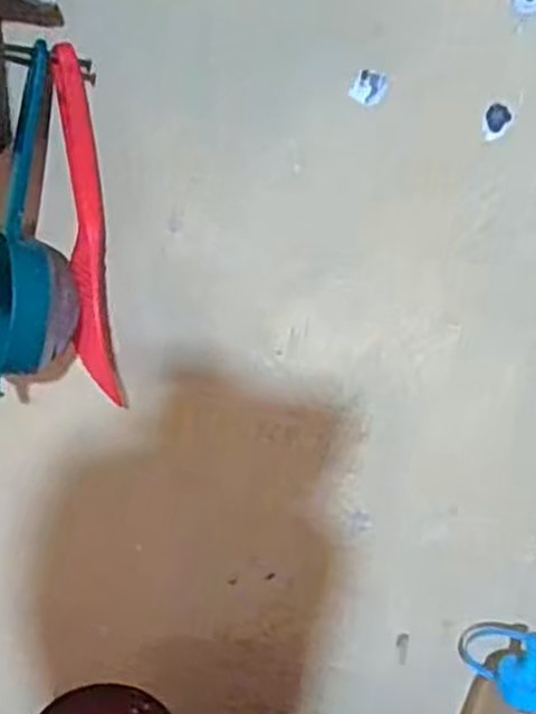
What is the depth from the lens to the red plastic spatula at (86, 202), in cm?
50.1
